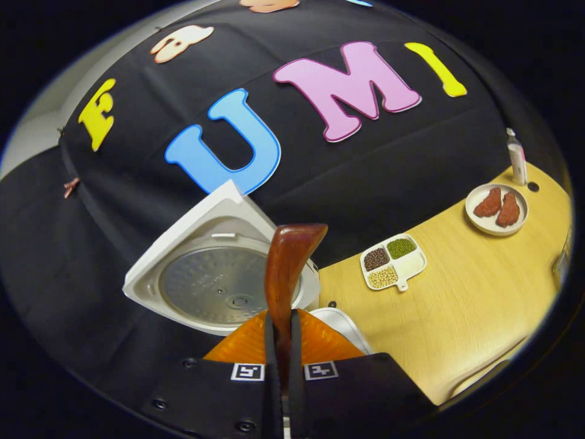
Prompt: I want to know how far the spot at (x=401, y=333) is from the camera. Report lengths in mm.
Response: 273 millimetres

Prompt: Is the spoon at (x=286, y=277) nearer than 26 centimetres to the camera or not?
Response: yes

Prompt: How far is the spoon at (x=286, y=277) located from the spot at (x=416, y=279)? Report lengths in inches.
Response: 15.7 inches

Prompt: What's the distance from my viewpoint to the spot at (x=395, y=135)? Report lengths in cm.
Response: 45.0 centimetres

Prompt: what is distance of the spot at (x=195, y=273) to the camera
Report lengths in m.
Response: 0.204 metres

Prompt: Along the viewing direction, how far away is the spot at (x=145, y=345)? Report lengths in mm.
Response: 594 millimetres

